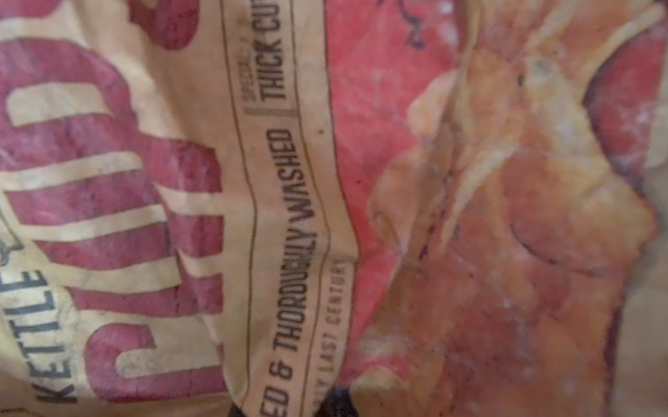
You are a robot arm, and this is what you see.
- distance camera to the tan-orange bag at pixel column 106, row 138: 6.8 cm
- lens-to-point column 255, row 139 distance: 7.4 cm
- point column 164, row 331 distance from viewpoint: 8.3 cm
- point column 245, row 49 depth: 7.0 cm
